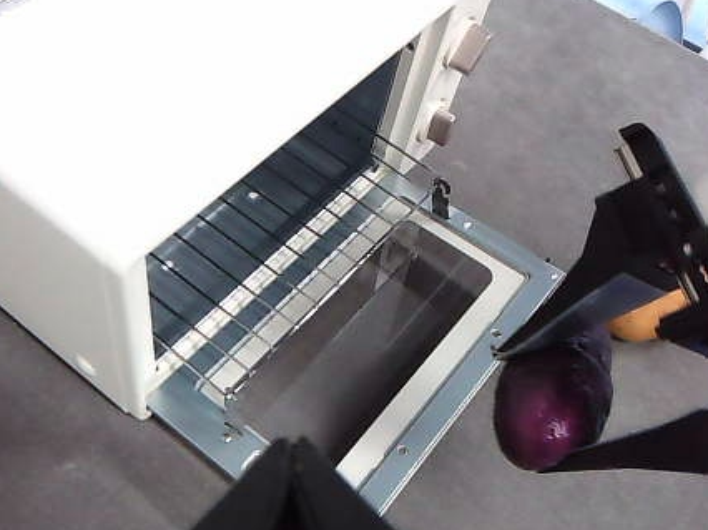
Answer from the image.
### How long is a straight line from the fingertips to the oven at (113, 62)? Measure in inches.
Close to 13.8 inches.

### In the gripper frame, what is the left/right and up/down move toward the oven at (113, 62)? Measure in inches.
In the end effector's frame, pointing the fingers straight at the oven at (113, 62) calls for a shift of 3.9 inches to the left and 2.1 inches up.

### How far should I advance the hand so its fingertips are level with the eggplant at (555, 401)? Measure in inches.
Around 6.7 inches to go.

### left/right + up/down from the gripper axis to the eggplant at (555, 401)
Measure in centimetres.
It's 10.7 centimetres to the right and 7.0 centimetres down in the gripper's frame.

